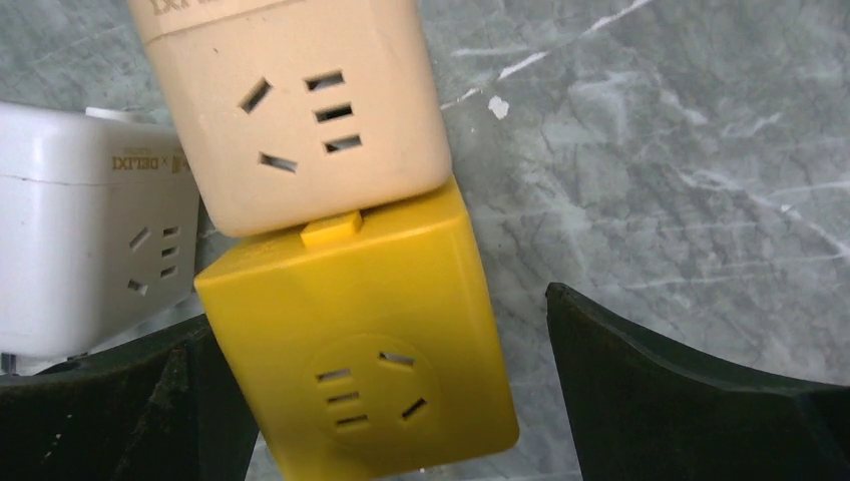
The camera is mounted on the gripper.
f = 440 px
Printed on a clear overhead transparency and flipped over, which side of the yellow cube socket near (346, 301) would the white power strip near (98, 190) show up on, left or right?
Right.

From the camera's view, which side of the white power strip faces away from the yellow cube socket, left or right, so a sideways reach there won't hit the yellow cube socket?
Left.

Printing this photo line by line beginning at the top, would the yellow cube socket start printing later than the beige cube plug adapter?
Yes.

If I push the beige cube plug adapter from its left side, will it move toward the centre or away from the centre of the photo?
Toward the centre.

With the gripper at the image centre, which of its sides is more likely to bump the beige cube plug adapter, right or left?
Left.

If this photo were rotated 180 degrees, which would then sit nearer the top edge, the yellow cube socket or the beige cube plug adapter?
The yellow cube socket.

